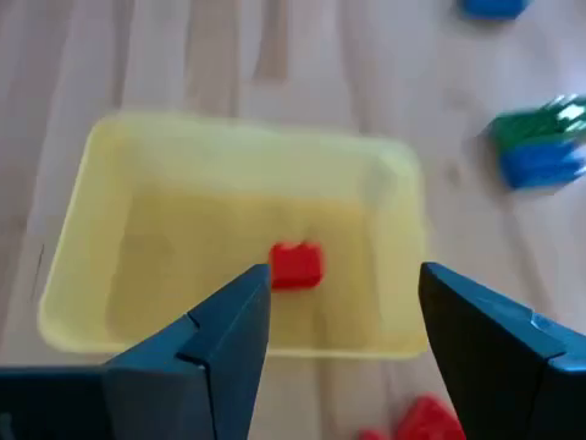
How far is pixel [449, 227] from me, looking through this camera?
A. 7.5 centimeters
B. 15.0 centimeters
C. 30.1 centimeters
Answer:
C
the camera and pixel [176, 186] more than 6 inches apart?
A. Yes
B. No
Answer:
A
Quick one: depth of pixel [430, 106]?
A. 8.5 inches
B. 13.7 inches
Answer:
B
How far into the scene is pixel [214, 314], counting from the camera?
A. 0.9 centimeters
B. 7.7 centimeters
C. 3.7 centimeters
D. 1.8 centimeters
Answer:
B
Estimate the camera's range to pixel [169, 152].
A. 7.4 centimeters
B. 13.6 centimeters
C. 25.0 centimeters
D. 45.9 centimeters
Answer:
C
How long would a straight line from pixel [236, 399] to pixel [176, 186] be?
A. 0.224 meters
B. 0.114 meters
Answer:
A
